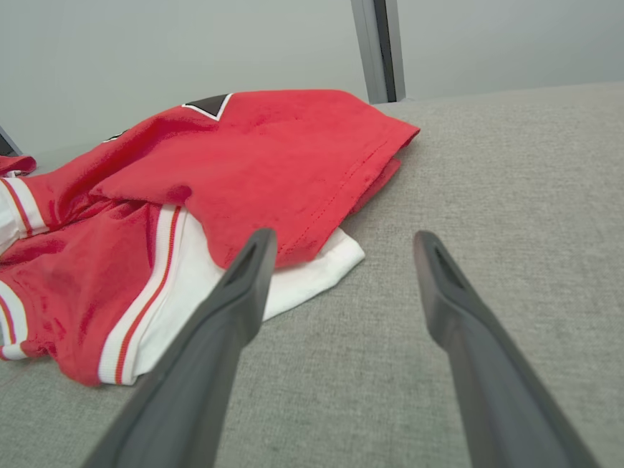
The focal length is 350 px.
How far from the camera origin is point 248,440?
5.53 inches

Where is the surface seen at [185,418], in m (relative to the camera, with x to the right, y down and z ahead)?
(-0.021, 0.031, 0.062)

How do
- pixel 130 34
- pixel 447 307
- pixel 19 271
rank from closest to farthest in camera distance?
pixel 447 307, pixel 19 271, pixel 130 34

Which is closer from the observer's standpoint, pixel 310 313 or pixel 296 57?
pixel 310 313

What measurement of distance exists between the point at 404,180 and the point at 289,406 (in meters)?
0.153

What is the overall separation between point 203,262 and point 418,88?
56.5 cm

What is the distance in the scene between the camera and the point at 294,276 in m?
0.185

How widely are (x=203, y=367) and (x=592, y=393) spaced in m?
0.130

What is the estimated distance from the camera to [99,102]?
84.9cm

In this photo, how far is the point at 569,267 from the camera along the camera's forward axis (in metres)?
0.148

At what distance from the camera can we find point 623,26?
0.453 m

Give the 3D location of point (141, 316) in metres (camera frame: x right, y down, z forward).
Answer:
(-0.085, 0.041, 0.187)

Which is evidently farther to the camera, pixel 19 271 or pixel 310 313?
pixel 19 271

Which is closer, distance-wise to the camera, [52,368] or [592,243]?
[592,243]

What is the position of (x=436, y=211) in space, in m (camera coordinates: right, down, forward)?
(0.073, -0.013, 0.199)

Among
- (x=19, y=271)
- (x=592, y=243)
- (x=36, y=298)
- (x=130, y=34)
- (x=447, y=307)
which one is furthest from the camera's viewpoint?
(x=130, y=34)

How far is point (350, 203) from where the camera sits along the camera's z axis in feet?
0.624

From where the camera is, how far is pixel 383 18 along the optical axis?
568 mm

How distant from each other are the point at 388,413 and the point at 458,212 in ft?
0.376

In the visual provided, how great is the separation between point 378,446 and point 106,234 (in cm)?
17.7

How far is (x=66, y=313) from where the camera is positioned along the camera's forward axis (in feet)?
0.697

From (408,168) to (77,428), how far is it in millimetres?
230

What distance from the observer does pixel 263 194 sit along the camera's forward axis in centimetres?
20.3
